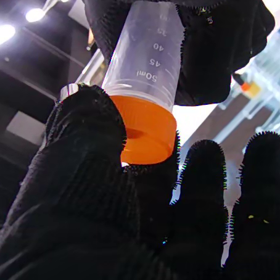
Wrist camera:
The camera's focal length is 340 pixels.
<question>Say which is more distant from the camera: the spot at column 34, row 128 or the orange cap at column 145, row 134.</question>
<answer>the spot at column 34, row 128</answer>
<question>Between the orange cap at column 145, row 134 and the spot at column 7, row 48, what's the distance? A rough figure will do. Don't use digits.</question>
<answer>four thousand eight hundred thirty-one millimetres</answer>
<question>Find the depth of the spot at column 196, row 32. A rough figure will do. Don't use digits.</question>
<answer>one hundred fifty millimetres</answer>
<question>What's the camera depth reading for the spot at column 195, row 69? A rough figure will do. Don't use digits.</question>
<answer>one hundred fifty-five millimetres</answer>
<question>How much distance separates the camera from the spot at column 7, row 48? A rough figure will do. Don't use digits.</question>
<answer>four thousand five hundred ten millimetres</answer>
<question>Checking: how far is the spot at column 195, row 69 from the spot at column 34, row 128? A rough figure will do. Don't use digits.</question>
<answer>four thousand five hundred eighty-five millimetres</answer>
